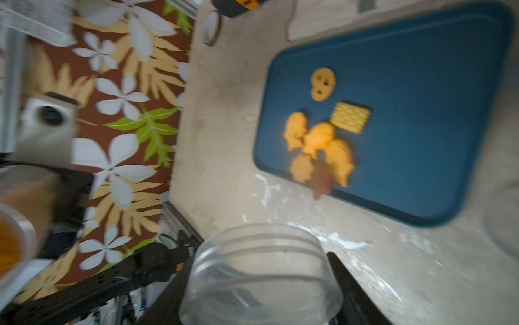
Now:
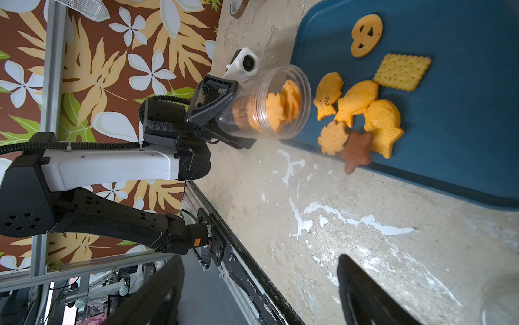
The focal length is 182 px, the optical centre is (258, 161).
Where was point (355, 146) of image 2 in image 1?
[320, 178]
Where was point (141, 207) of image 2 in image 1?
[113, 238]
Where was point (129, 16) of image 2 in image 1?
[98, 40]
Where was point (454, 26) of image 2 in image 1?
[383, 87]
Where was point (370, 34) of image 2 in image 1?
[326, 84]
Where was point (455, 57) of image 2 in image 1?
[385, 111]
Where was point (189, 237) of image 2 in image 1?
[171, 263]
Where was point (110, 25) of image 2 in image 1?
[76, 50]
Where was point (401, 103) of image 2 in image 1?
[351, 142]
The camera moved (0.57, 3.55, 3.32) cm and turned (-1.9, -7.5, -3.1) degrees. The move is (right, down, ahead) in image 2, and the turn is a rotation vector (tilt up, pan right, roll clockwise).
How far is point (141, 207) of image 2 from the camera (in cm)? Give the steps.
Same point in image 1: (113, 238)
Lens distortion: small, but non-square pixels can throw off triangulation
Estimated depth ≈ 71.3 cm
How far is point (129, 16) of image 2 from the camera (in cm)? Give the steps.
Same point in image 1: (98, 40)
Lens distortion: small, but non-square pixels can throw off triangulation
Estimated depth ≈ 56.0 cm
